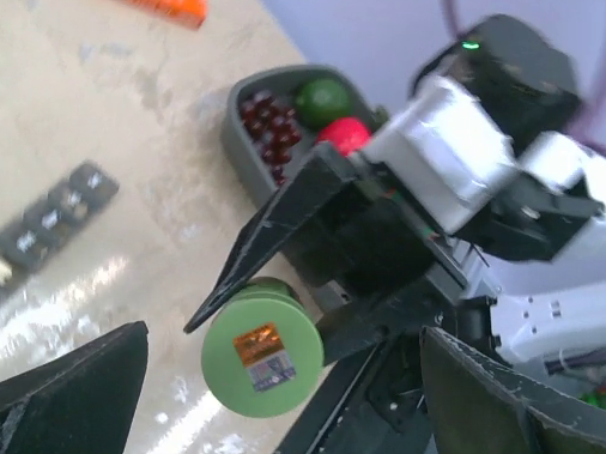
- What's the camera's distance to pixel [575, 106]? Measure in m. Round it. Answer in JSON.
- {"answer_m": 0.24}
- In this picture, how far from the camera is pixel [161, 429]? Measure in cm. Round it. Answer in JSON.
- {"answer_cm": 41}
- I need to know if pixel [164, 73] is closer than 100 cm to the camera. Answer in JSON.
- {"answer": true}
